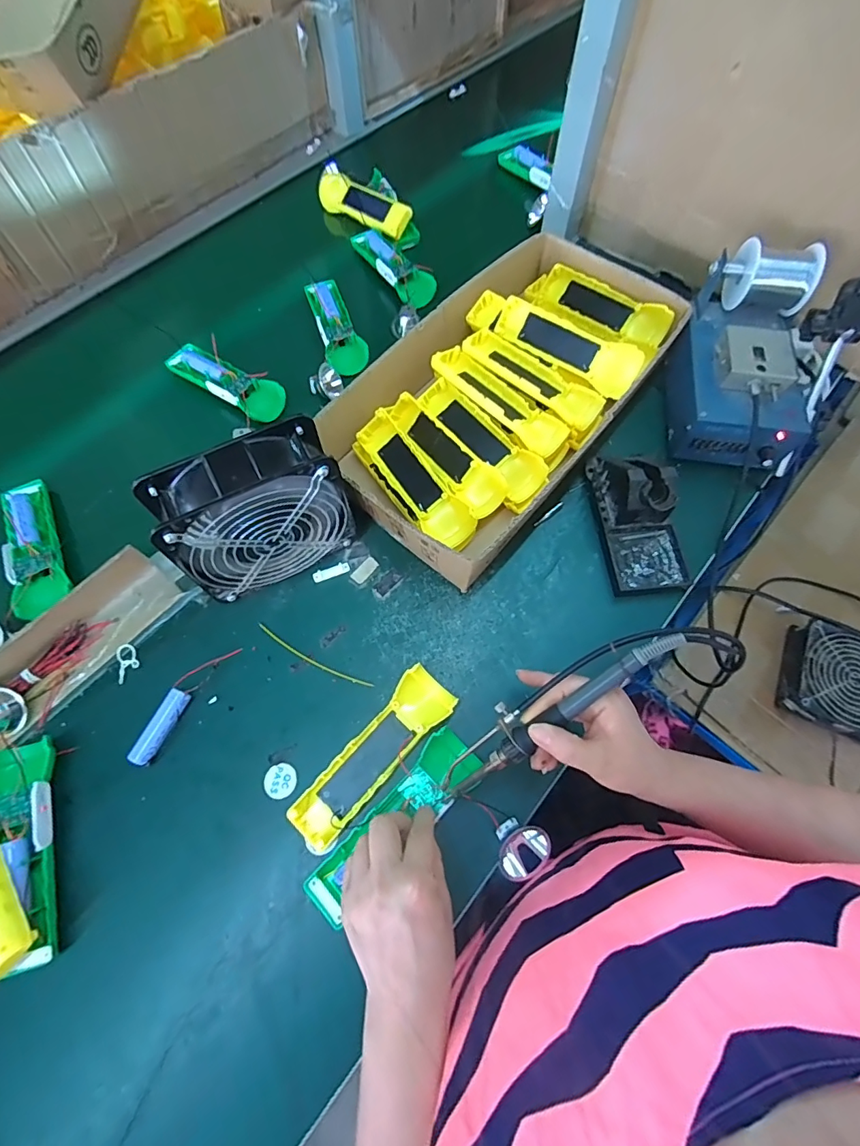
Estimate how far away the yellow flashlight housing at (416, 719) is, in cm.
41.6
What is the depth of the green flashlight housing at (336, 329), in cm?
62.2
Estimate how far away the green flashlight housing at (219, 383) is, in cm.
58.5
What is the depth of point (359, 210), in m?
0.698
